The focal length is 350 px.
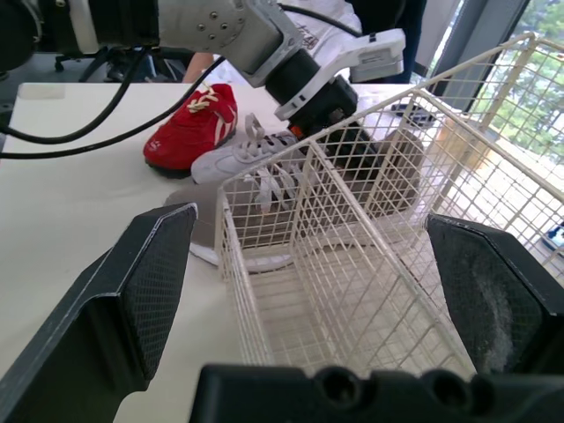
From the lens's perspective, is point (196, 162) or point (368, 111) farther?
point (196, 162)

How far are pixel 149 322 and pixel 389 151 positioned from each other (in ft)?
0.785

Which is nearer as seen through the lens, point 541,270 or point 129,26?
point 541,270

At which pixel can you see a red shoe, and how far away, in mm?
(195, 129), 412 mm

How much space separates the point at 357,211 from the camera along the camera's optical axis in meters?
0.203

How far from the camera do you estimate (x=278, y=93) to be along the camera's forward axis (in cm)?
31.1

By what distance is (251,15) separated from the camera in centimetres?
26.0

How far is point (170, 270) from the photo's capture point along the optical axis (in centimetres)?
7.9

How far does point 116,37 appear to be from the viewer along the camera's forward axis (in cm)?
23.4

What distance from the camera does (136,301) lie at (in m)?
0.063

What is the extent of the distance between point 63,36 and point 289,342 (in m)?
0.263

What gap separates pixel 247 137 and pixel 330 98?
0.690 feet

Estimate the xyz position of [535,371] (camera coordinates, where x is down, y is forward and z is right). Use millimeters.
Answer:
(28, 61, 44)

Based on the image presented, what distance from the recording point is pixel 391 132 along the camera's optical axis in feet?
0.852

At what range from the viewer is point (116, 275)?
61mm

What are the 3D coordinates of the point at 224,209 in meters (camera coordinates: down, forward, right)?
(-0.002, 0.246, -0.043)

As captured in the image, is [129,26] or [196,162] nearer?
[129,26]
